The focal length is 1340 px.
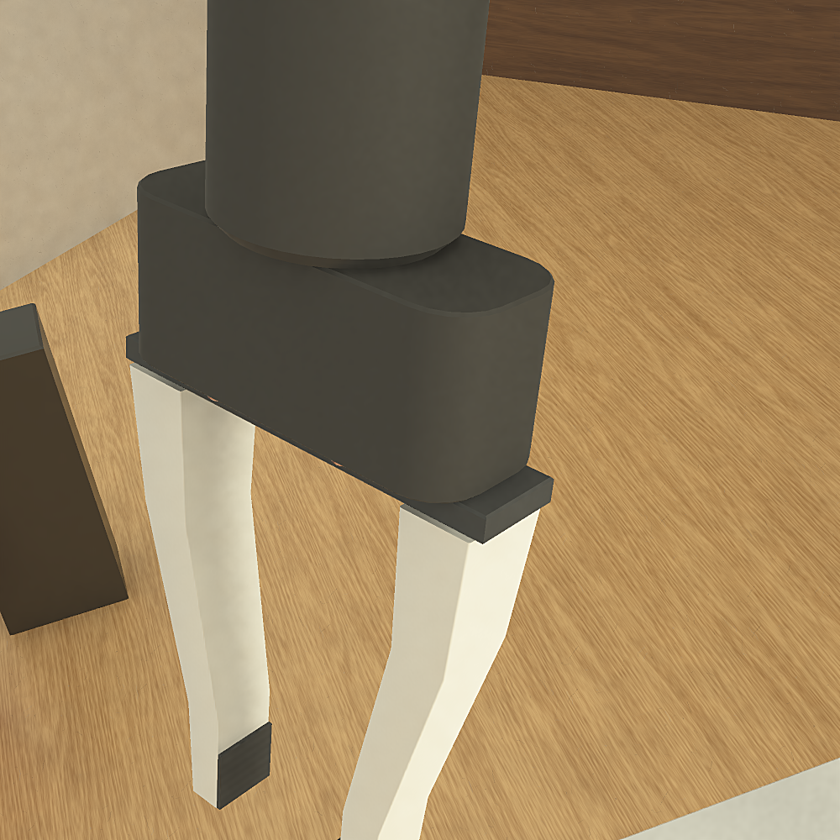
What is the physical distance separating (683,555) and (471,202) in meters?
1.219

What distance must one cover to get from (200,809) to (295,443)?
4.671 feet

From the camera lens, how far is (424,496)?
0.236 m

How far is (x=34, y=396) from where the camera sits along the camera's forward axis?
1712 mm

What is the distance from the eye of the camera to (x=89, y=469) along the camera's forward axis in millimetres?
1898

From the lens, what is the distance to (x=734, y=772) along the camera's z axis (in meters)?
1.531

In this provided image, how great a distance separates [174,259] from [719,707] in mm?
1464

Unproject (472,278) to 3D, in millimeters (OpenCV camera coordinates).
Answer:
(9, -25, 234)

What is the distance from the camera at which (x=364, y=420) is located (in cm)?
23.8

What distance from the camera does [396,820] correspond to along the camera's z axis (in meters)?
0.292

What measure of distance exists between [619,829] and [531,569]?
0.454 meters

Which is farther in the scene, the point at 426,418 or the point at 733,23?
the point at 733,23

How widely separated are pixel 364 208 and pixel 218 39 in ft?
0.121

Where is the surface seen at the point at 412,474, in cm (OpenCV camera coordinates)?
(-0.1, 0.9, 23.5)

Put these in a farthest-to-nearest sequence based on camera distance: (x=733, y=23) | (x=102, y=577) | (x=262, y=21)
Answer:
(x=733, y=23)
(x=102, y=577)
(x=262, y=21)

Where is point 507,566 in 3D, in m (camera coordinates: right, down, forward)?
(0.017, 0.028, 0.256)

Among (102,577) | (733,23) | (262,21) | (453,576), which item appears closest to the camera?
(262,21)

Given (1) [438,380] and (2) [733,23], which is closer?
(1) [438,380]

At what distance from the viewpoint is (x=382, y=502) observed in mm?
2032

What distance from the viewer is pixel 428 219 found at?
23.2 cm

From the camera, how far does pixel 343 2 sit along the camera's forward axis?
0.208 m

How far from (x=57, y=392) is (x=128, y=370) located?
2.445 feet
